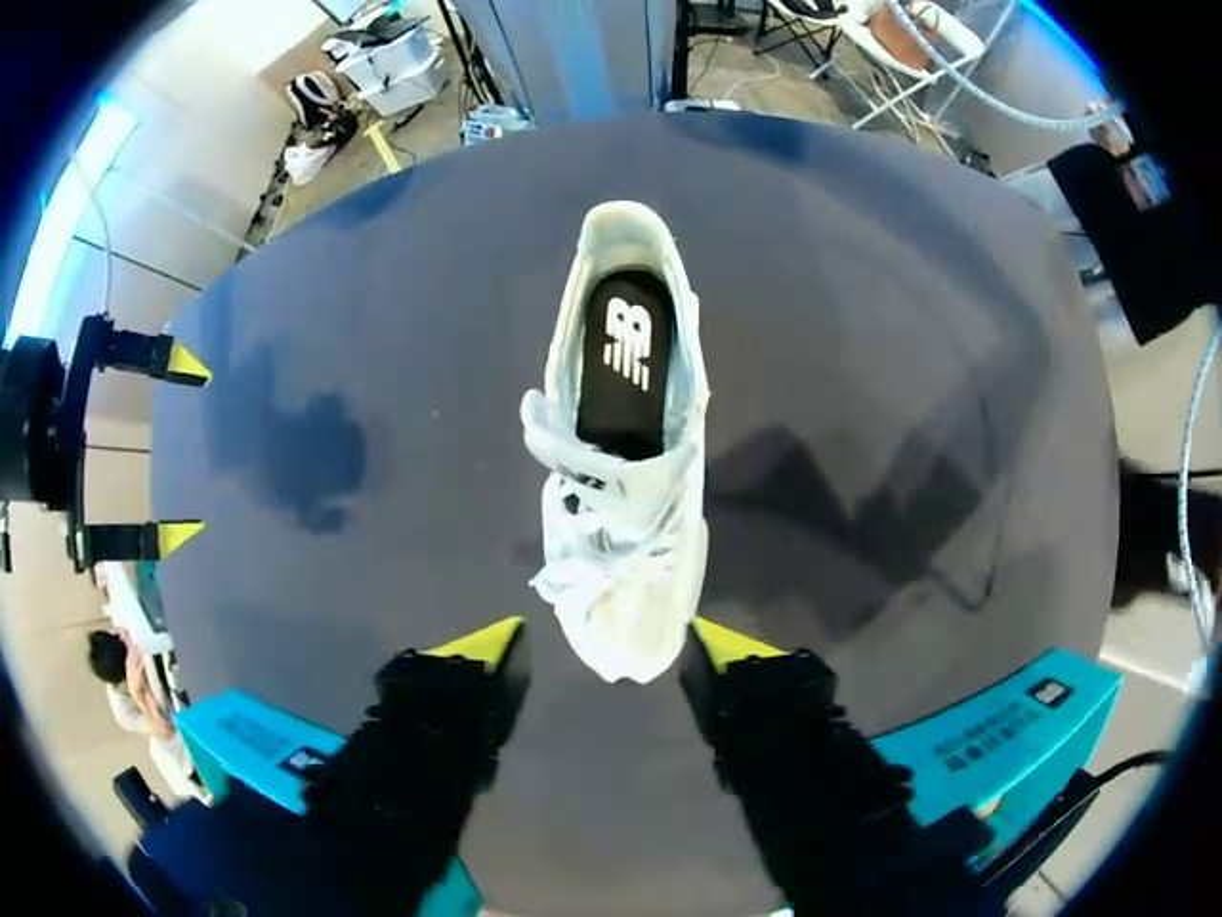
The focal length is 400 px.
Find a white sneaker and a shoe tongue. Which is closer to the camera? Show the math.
White sneaker: pixel (613, 421), depth ≈ 25.7 cm
Shoe tongue: pixel (617, 486), depth ≈ 19.9 cm
Compare the depths: 19.9 < 25.7
Closer: shoe tongue
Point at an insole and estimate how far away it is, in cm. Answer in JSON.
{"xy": [631, 310], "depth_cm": 24.7}
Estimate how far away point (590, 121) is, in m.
0.307
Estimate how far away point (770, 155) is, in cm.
28.7
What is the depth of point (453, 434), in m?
0.304
